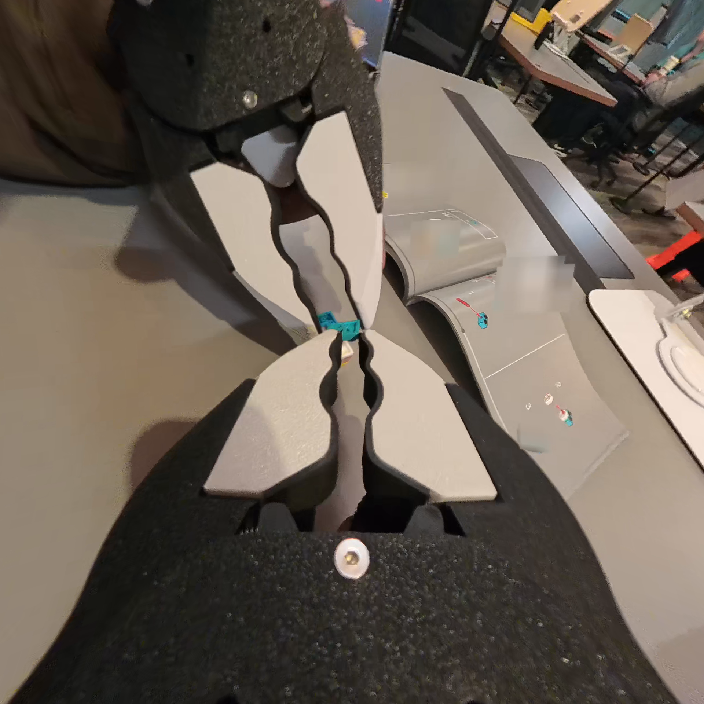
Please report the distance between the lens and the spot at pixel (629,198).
293.8 centimeters
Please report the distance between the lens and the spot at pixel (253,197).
12.6 centimeters
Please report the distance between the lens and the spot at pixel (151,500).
6.2 centimeters
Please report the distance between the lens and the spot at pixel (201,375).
17.0 centimeters
